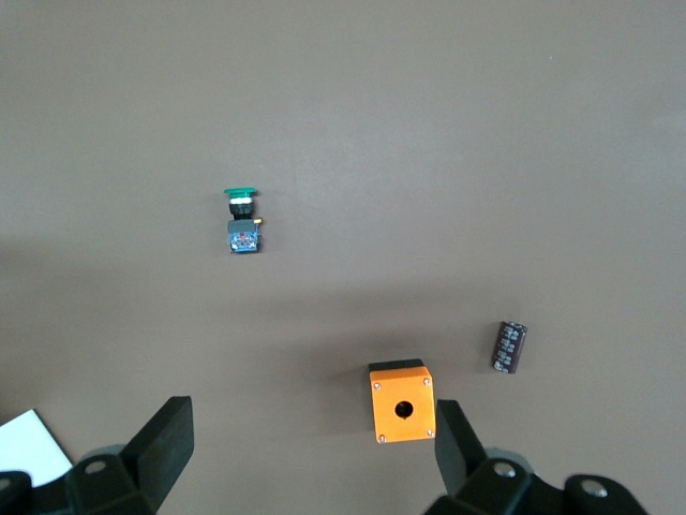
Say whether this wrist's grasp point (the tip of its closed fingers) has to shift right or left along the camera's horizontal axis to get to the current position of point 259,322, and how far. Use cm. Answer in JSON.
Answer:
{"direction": "left", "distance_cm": 10.2}

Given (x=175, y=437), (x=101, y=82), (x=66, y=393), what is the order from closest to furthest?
(x=175, y=437), (x=101, y=82), (x=66, y=393)

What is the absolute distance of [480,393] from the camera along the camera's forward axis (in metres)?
0.56

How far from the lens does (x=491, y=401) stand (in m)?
0.56

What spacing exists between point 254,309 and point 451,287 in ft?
0.85

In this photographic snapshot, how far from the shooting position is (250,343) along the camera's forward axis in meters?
0.55

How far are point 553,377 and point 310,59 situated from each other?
20.52 inches

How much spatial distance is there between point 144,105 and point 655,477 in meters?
0.84

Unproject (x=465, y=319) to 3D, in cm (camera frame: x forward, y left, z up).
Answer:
(54.6, -15.8, -7.9)

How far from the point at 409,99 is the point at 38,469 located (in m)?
0.65

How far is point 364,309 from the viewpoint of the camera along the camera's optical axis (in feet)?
1.78

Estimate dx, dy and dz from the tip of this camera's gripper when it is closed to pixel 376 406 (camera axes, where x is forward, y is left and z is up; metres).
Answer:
(0.329, -0.048, -0.115)

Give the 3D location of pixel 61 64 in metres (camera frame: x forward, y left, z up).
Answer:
(0.509, 0.352, 0.241)

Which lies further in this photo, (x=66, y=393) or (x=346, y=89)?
(x=66, y=393)

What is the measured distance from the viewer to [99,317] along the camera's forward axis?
54.0cm

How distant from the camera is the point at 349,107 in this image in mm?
518

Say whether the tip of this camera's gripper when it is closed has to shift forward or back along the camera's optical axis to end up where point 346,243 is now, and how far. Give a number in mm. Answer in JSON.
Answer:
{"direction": "forward", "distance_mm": 371}

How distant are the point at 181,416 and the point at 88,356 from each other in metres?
0.50

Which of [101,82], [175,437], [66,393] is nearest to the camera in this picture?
[175,437]

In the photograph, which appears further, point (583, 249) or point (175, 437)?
point (583, 249)

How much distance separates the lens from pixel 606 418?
1.842 ft

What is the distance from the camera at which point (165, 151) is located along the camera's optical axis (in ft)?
1.71

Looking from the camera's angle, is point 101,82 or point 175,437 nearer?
point 175,437

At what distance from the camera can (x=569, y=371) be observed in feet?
1.82

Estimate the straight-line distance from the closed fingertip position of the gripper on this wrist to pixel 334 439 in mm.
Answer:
438

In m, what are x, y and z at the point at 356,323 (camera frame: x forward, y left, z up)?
(0.545, -0.014, -0.084)

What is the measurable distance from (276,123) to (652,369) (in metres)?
0.59
